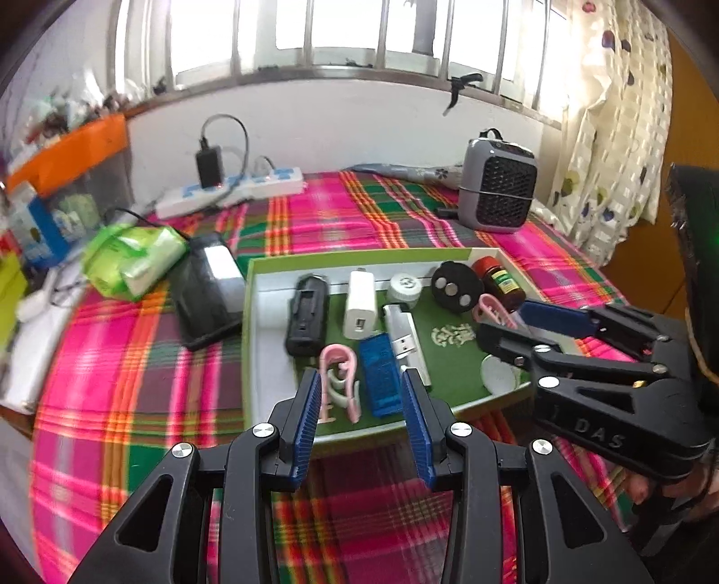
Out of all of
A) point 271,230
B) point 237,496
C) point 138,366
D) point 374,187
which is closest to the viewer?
point 237,496

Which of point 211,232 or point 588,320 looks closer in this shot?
point 588,320

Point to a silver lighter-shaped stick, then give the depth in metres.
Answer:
(405, 333), 0.200 metres

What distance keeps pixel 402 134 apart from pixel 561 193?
0.398 metres

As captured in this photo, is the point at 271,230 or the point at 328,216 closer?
the point at 271,230

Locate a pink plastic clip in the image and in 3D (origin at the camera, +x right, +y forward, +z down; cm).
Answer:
(337,375), at (-1.3, 17.1, 4.5)

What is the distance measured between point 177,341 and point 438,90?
617 millimetres

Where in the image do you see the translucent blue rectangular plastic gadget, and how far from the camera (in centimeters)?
(379, 378), 16.7 centimeters

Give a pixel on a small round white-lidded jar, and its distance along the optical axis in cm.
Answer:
(406, 290), 22.0 cm

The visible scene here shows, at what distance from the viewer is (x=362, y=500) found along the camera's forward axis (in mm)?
129

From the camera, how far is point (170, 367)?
179 mm

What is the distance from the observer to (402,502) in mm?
129

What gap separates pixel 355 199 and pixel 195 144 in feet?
1.162

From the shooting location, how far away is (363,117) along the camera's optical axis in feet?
1.482

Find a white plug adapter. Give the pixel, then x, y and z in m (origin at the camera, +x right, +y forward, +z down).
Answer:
(360, 303), at (0.001, 0.183, -0.001)

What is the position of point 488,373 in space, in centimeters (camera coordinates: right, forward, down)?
(9.3, 17.9, 4.9)

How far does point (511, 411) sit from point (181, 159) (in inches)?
25.64

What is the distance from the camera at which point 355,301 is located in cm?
18.5

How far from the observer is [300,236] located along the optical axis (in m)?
0.310

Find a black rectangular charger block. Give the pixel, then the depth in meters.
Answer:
(307, 315), 0.188 meters

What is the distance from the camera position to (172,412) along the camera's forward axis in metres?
0.154

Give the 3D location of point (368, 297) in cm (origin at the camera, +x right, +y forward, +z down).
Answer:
(0.7, 18.9, -0.5)

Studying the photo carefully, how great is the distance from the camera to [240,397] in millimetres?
170
